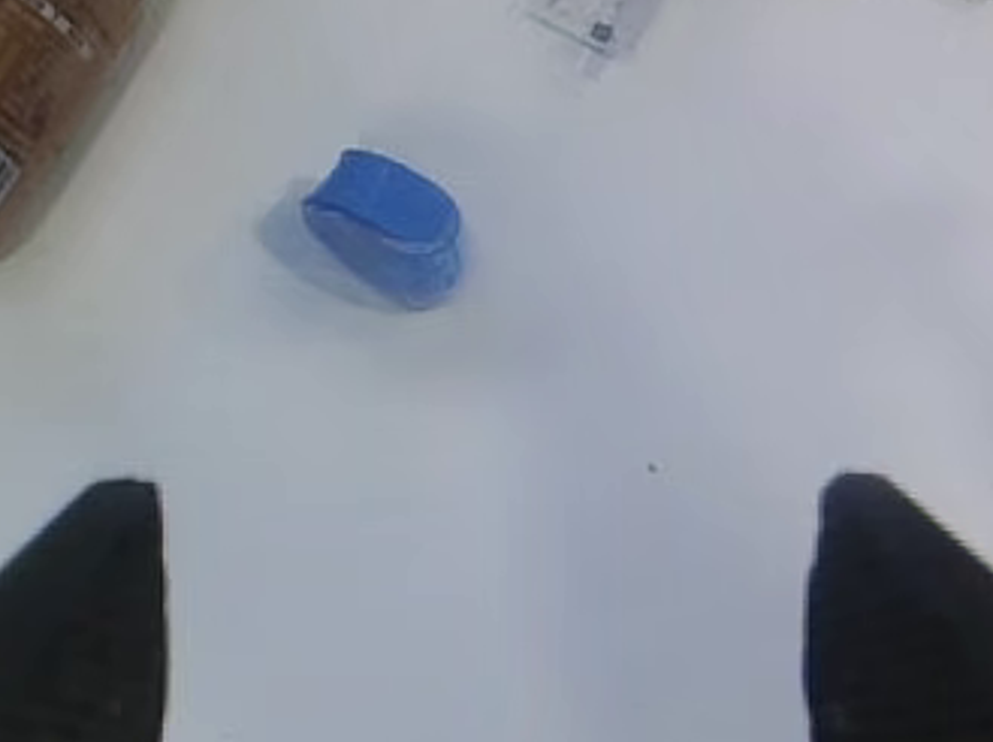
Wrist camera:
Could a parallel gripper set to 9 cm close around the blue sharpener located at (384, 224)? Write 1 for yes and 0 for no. 1
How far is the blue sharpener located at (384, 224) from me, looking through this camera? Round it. Around 33 cm.
